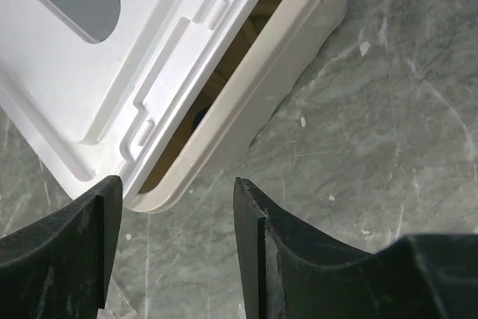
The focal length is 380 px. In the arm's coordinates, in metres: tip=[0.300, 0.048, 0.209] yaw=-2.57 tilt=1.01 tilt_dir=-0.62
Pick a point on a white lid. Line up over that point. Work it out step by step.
White lid: at (88, 17)
Where the gripper would land: (307, 168)
Offset right in the image: about -0.093 m
Offset up in the image: about 0.096 m
Image right, in the arm's axes = (cos(yaw), sin(yaw)) = (cos(-2.57), sin(-2.57)) = (-0.841, -0.541)
Image up, in the arm's axes = (-sin(yaw), cos(yaw)) = (0.541, -0.841)
Move = offset right * image right + offset up * image up = -0.093 * (-0.841, -0.541) + 0.096 * (0.541, -0.841) = (0.130, -0.030) m
Goal = tip + move = (0.300, 0.048) + (0.130, -0.030) = (0.430, 0.018) m
Distance to move = sqrt(0.130^2 + (-0.030)^2) = 0.133 m
Lined up before moving (within 0.02 m)? 0.133 >= 0.02, so no
